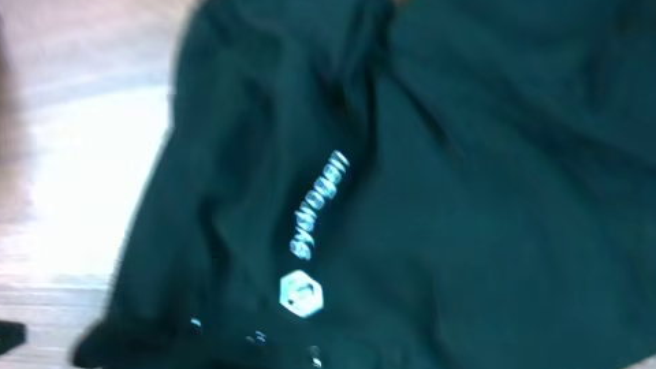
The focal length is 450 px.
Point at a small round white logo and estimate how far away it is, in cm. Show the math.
Location: (302, 299)
Opposite edges: (302, 271), (302, 317)
Apparent size = 317 - 271 = 46 px
Real size ≈ 2.7 cm
Depth = focal length * real size / apparent size = 450 * 2.7 / 46 = 26.4 cm
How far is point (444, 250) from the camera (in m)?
0.249
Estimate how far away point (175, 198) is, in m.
0.280
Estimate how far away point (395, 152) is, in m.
0.259
